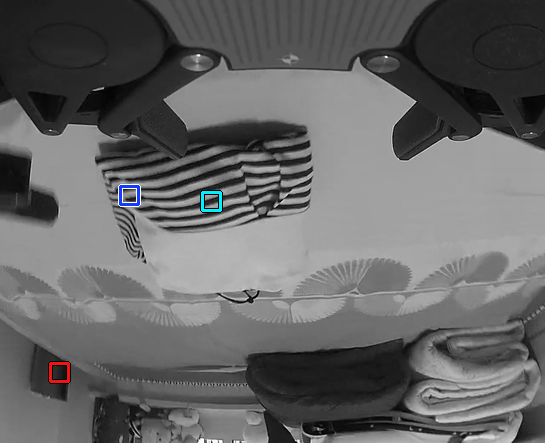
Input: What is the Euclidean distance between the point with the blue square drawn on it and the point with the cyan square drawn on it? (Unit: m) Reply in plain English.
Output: Close to 0.114 m.
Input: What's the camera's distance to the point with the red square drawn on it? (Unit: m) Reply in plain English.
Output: Approximately 1.198 m.
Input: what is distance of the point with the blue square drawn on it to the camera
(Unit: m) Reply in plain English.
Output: About 0.381 m from the camera.
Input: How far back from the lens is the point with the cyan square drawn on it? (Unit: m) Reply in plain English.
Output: It's 0.374 m away.
